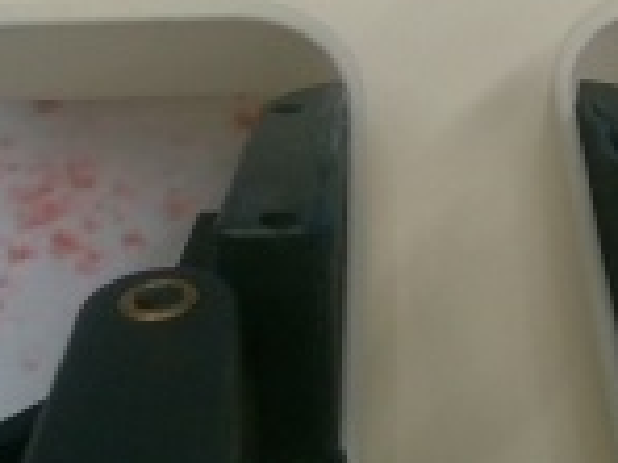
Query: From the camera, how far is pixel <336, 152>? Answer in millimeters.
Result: Around 89 mm.
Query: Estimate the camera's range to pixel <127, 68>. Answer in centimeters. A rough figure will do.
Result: Around 11 cm.
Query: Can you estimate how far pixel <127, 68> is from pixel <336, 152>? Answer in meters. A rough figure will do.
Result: Around 0.04 m.
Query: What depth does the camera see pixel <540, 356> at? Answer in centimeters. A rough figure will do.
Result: Around 10 cm.
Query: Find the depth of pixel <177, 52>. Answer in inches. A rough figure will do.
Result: Around 4 in.
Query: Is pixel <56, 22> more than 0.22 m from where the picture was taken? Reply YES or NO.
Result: NO.
